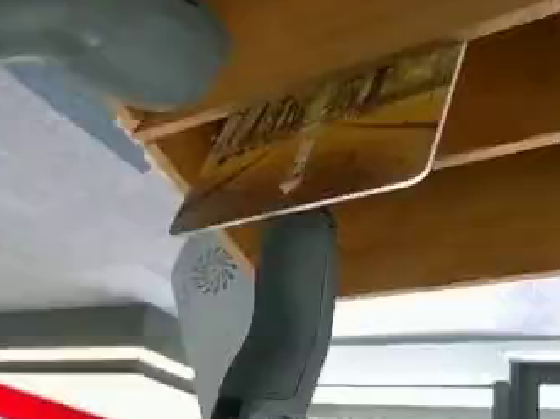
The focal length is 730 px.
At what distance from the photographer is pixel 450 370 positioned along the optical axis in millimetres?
3248

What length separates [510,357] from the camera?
3.254m

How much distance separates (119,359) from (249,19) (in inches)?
141.49

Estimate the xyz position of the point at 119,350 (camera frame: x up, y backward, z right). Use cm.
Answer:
(-70.2, -353.6, -80.3)

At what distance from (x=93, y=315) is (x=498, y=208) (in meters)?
3.640

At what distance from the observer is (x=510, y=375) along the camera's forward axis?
3.226 metres

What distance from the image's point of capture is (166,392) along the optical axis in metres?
3.578

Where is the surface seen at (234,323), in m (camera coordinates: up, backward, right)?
(-0.194, -1.228, -0.080)

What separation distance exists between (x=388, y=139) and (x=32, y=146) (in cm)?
214.6

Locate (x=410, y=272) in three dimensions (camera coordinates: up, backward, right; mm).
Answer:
(-16, -181, 31)

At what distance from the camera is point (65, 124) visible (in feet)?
6.602

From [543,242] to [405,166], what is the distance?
2.35 inches

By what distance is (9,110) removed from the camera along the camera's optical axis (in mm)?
1978

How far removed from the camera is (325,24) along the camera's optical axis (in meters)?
0.158

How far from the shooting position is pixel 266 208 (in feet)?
0.430

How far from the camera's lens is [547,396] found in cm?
319.3

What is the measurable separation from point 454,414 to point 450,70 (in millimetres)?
3542
